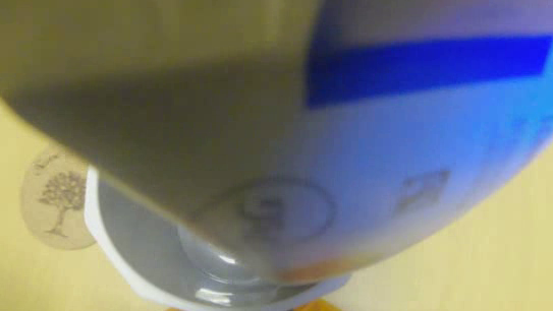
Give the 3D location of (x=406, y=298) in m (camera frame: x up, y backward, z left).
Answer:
(-0.099, -0.172, -0.081)

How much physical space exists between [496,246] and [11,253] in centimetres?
34.5

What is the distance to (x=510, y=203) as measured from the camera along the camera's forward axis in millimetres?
196

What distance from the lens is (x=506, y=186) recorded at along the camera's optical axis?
202 mm

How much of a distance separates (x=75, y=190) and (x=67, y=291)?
0.08 meters

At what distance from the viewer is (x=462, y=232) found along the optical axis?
18.9cm

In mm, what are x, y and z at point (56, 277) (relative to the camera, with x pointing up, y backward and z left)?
(-96, -167, 143)

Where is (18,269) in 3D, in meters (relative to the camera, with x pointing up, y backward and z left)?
(-0.098, -0.165, 0.180)

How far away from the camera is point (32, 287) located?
0.16 m

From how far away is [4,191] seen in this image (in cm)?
19.1

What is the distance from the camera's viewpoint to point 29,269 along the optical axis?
16.7 cm

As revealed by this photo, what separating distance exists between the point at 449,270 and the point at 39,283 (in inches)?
10.71

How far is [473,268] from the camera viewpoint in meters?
0.18

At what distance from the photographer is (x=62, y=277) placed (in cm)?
16.8

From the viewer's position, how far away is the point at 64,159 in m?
0.20

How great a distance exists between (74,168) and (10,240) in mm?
86
